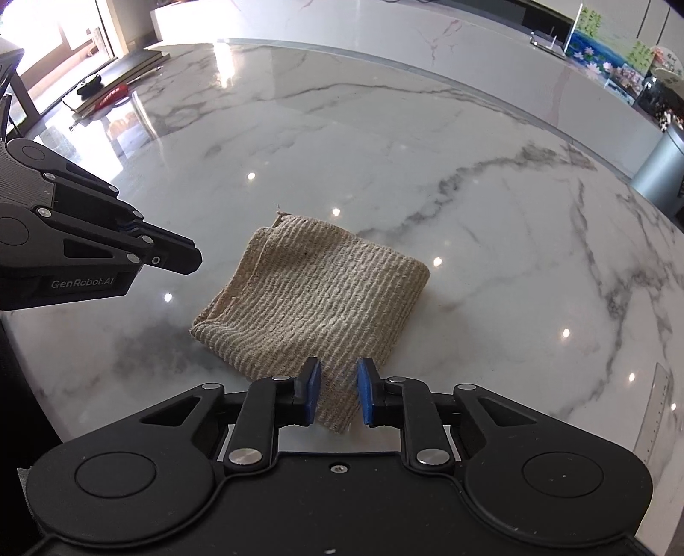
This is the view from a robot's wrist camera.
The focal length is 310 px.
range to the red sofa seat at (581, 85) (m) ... no red sofa seat in view
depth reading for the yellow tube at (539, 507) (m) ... not found
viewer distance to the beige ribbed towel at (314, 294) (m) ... 0.18
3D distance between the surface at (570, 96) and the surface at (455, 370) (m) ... 1.38
